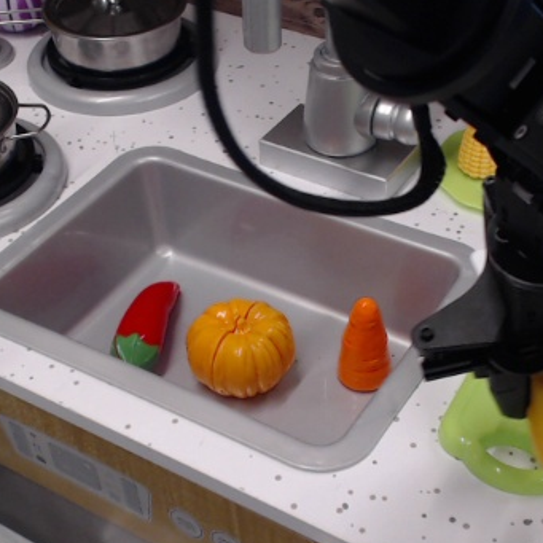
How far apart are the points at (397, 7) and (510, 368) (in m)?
0.21
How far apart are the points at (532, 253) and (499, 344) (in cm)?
6.1
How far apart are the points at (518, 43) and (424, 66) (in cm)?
3.6
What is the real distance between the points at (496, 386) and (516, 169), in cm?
10.9
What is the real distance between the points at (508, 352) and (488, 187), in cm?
6.8
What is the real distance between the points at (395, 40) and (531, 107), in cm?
5.1
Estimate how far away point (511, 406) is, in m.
0.41
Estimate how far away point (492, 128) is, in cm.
24.5
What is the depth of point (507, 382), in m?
0.39
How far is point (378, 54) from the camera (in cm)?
21.4
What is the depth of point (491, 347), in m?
0.38
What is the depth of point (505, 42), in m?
0.21
